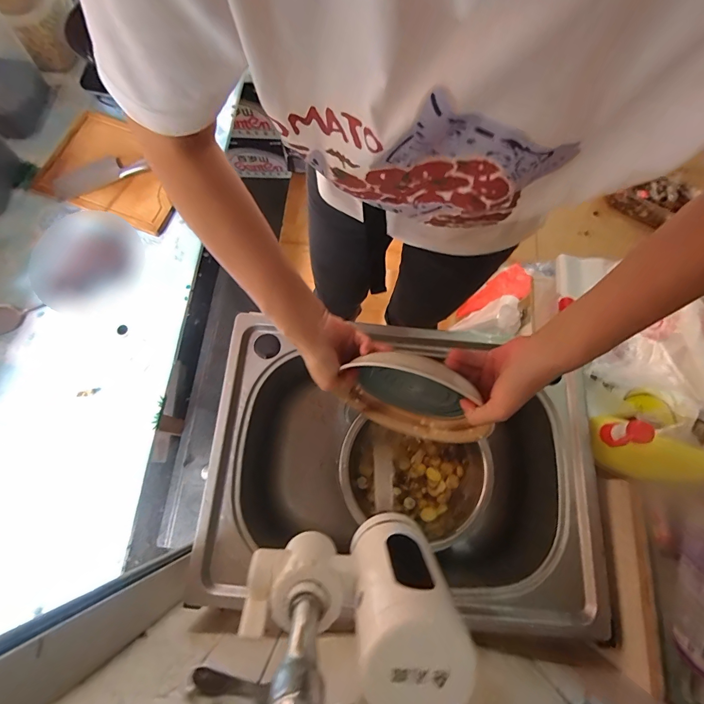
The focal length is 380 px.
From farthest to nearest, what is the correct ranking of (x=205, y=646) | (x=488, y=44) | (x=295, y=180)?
(x=295, y=180), (x=205, y=646), (x=488, y=44)

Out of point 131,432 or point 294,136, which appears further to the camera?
point 131,432

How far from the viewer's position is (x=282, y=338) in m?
0.562

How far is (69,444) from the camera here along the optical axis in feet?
2.879

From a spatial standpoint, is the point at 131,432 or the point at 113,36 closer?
the point at 113,36

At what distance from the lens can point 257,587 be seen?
0.251m

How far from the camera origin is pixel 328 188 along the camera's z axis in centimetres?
50.9

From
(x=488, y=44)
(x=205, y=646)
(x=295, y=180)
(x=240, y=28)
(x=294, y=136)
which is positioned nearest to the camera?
(x=488, y=44)

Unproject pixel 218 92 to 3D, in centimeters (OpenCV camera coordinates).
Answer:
(-9.5, -18.5, 26.9)

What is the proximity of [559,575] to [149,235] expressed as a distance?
113.5cm

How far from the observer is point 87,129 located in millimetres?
1042

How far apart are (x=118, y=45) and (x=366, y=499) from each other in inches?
23.56

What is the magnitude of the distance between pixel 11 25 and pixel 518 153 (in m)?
1.435

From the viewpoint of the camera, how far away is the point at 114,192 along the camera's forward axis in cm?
104.1

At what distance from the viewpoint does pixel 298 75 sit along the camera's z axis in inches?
9.71

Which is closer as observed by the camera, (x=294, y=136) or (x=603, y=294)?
(x=294, y=136)

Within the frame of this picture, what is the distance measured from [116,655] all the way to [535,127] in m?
0.600

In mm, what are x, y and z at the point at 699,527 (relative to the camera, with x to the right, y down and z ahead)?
(355, 179, 385)

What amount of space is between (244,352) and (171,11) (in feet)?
1.291

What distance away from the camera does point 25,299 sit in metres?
0.944

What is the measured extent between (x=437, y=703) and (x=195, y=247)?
1064 millimetres

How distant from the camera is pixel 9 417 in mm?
884

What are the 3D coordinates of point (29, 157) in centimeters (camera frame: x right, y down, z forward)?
(-91.8, -55.4, 107.6)
